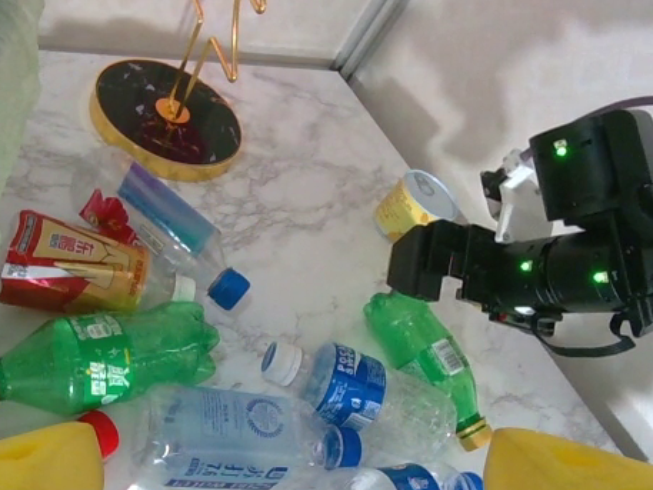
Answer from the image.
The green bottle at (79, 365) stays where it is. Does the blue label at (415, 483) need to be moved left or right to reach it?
Left
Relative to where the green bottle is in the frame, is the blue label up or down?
Down
